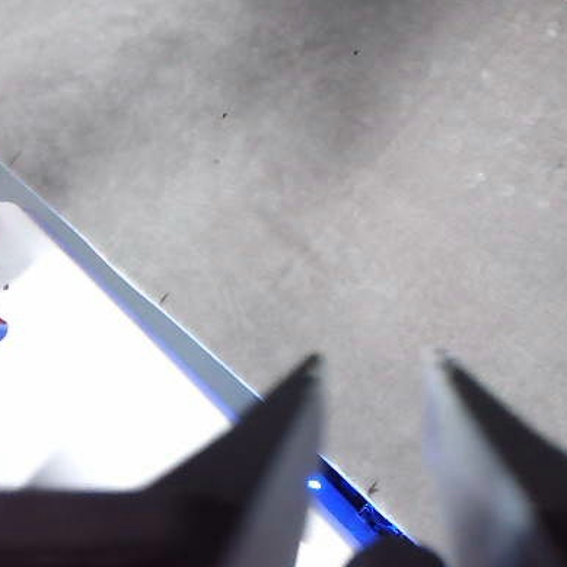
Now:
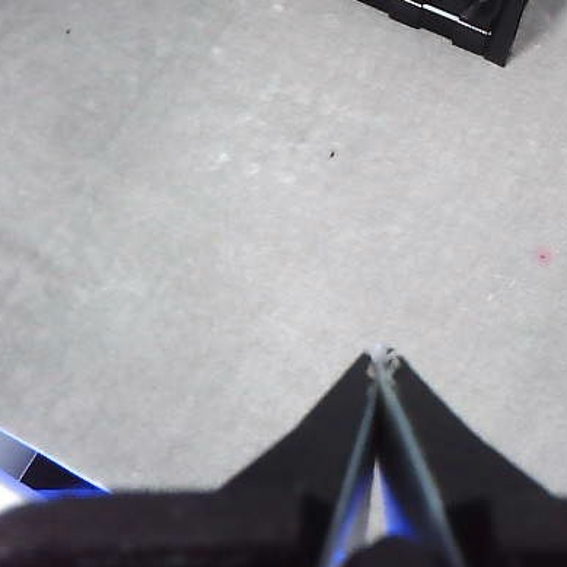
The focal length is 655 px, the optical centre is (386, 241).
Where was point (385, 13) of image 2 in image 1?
out of view
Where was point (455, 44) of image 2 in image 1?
out of view
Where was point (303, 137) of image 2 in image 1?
[562, 163]
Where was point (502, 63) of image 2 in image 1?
out of view
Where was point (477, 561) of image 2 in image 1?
on the gripper
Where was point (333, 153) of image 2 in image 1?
out of view
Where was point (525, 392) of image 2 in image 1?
out of view
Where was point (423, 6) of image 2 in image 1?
out of view
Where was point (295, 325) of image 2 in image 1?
[532, 351]
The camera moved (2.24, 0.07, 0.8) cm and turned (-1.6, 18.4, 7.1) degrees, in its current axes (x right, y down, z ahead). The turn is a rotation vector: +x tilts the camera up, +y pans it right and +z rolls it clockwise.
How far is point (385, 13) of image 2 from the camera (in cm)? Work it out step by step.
Match in image 1: out of view, so can't triangulate
Depth by eye ≈ 48.1 cm
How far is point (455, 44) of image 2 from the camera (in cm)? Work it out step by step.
Match in image 1: out of view, so can't triangulate
Depth by eye ≈ 47.3 cm
